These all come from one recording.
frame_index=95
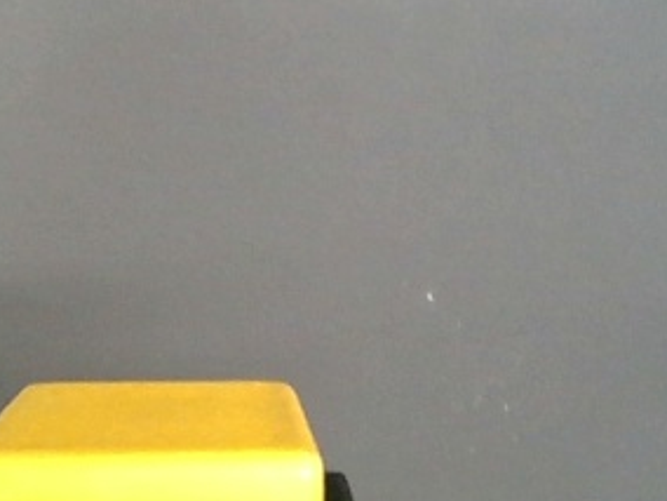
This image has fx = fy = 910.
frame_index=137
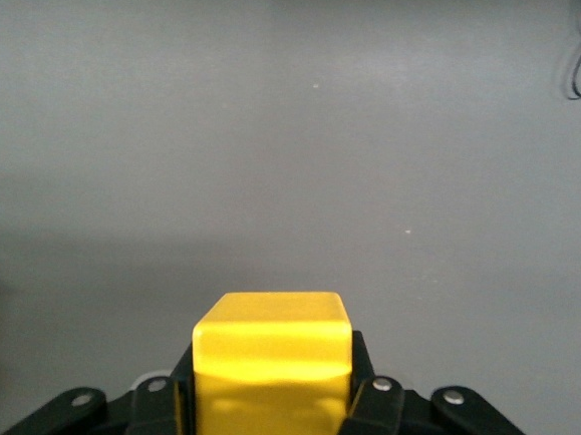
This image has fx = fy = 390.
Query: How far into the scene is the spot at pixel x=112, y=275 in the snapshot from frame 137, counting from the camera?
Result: 0.574 m
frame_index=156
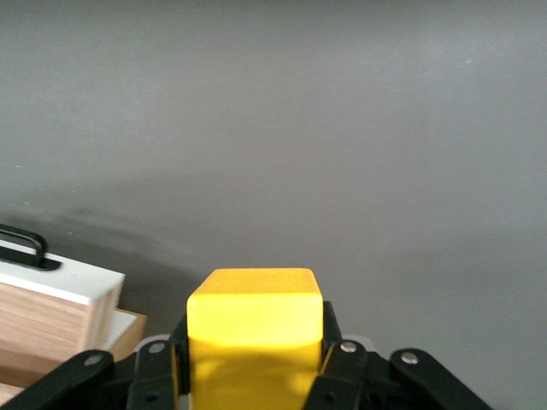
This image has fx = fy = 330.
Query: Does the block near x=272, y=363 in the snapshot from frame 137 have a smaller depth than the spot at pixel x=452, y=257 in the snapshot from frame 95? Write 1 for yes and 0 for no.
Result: 1
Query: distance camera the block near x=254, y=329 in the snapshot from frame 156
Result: 0.117 m
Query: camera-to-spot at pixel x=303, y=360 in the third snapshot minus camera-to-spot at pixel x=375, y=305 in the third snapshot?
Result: -0.438 m
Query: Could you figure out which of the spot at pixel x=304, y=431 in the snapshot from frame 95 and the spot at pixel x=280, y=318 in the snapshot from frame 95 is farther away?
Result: The spot at pixel x=280, y=318 in the snapshot from frame 95
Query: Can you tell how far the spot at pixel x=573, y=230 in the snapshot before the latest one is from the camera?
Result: 0.531 m
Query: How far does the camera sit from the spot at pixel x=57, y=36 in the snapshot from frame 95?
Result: 0.487 m
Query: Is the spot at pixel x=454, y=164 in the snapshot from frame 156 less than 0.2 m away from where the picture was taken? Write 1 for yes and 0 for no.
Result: 0
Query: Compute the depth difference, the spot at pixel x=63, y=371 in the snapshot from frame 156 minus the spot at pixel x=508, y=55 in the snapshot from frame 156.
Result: -0.390 m
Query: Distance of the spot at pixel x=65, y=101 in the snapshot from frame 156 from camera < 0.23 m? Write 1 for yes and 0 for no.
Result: 0
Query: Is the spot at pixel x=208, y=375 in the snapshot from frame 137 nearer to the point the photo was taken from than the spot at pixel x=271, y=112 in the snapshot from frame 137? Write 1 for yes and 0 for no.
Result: 1
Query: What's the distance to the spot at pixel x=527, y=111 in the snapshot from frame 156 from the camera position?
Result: 0.507 m
